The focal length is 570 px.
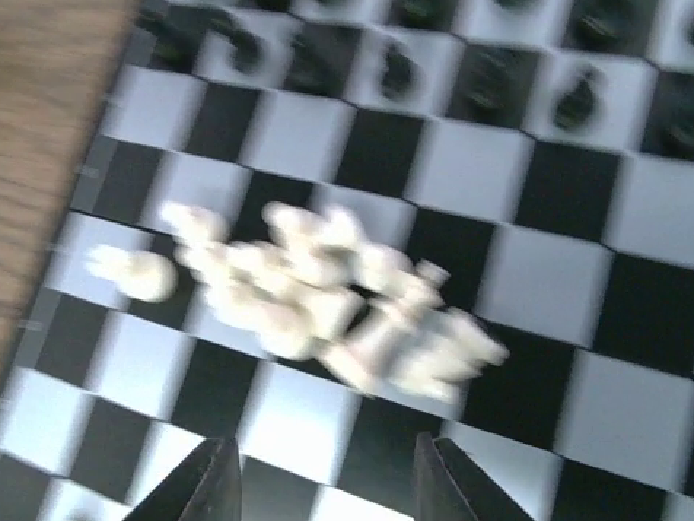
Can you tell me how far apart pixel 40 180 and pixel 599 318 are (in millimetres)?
234

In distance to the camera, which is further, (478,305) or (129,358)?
(129,358)

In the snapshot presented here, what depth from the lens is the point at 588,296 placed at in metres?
0.18

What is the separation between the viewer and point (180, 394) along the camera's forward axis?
0.644 ft

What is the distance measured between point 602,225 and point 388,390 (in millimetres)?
85

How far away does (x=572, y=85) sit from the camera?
19.1cm

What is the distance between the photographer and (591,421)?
0.557 feet

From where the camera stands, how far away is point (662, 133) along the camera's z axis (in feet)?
0.60

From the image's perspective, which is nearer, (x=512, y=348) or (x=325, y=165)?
(x=512, y=348)

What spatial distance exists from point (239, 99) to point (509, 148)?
0.10 m

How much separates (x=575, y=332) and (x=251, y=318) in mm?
102

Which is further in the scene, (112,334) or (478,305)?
(112,334)

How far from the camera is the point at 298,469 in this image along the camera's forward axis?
182 mm

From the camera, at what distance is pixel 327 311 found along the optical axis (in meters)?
0.18

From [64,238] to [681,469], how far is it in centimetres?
22.5

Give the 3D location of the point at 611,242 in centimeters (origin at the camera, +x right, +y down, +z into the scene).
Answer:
(8.2, -0.5, 18.0)

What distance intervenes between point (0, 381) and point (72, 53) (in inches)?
6.02

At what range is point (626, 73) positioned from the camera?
190 mm

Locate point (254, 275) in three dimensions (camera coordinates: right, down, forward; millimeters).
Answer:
(-31, 5, 190)

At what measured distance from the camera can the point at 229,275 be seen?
195 millimetres

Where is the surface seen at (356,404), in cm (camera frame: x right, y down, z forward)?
(0.3, 4.7, 18.4)
